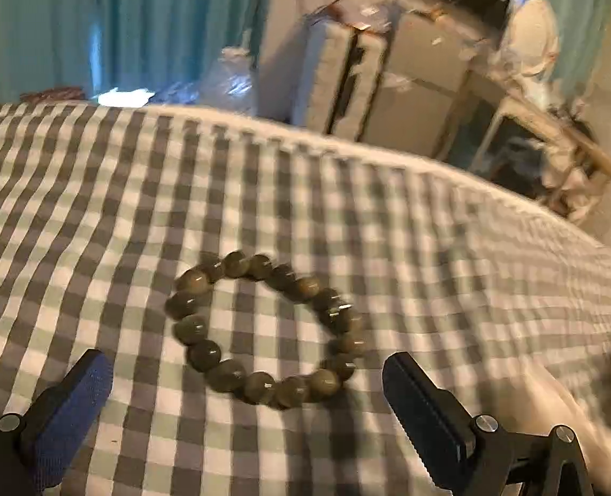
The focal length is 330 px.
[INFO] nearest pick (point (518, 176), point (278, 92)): point (518, 176)
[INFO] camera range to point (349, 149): 22.1 cm
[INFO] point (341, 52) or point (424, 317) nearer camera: point (424, 317)
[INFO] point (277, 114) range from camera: 172.6 cm
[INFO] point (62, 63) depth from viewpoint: 108.3 cm
